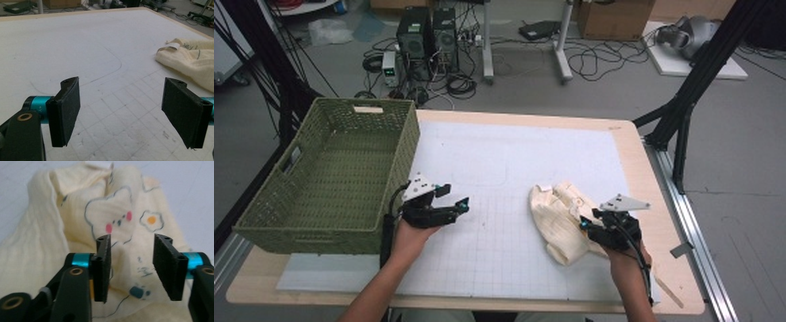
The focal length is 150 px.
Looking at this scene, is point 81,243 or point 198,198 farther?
point 198,198

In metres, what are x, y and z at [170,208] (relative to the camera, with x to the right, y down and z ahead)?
(0.079, -0.040, 0.176)

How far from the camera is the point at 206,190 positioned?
194mm

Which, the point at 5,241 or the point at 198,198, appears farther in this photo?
the point at 198,198

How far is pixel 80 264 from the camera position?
0.078 metres

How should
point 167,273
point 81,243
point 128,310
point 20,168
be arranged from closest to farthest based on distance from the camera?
point 167,273 → point 128,310 → point 81,243 → point 20,168

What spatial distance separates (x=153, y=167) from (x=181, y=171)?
0.042m

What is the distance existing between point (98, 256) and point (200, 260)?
0.053 metres

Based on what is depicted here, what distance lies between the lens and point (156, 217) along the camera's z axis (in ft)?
0.542

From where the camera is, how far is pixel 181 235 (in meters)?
0.156

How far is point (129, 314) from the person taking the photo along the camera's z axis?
10.3 centimetres

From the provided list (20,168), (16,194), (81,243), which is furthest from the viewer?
(20,168)

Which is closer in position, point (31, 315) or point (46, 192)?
point (31, 315)

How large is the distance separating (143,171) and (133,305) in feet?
0.606

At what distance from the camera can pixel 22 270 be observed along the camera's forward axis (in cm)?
11.7

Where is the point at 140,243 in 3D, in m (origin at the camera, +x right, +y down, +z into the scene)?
(0.032, 0.002, 0.136)

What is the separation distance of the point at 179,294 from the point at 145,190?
0.146m

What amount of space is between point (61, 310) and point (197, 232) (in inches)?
6.51

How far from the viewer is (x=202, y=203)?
0.182m

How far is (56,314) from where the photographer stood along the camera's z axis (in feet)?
0.154

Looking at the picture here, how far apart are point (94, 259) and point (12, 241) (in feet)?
0.343

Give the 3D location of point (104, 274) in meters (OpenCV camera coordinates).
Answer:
(-0.001, 0.017, 0.077)

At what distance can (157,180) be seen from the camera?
0.199 m
